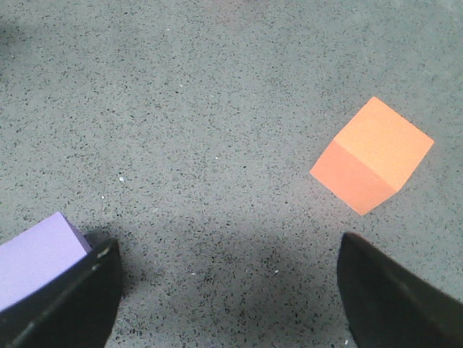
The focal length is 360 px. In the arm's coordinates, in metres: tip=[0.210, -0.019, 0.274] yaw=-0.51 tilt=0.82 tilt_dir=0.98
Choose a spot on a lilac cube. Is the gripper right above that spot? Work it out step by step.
Lilac cube: at (36, 255)
Where the gripper would land: (219, 308)
Error right in the image ~ -0.110 m
Error up in the image ~ 0.025 m
Image right, in the arm's axes = (cos(yaw), sin(yaw)) = (cos(-0.51), sin(-0.51)) = (0.873, -0.488)
Image up, in the arm's axes = (-sin(yaw), cos(yaw)) = (0.488, 0.873)
Move = error right * image right + error up * image up = -0.110 * (0.873, -0.488) + 0.025 * (0.488, 0.873) = (-0.084, 0.076) m
Goal = tip + move = (0.210, -0.019) + (-0.084, 0.076) = (0.126, 0.057) m
Distance to move = sqrt((-0.084)**2 + 0.076**2) = 0.113 m
Lined up (within 0.02 m)? 0.113 >= 0.02, so no
